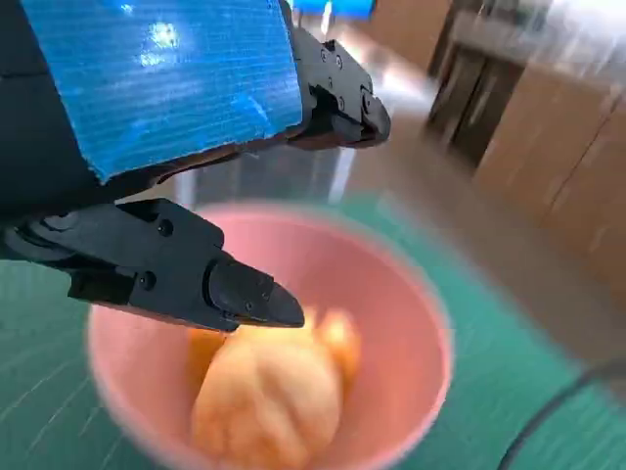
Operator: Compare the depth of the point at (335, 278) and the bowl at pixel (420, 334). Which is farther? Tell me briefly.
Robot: Farther: the point at (335, 278)
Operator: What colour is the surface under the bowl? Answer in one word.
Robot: Green
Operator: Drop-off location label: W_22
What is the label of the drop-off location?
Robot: W_22
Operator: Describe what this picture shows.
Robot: A black gripper with blue tape is held over a pink bowl containing a rounded orange and pale object, with a blurred room behind.
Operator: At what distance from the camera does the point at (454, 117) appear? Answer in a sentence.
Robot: It's about 2862 mm away.
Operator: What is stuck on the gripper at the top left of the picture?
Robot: It is a piece of shiny blue tape.
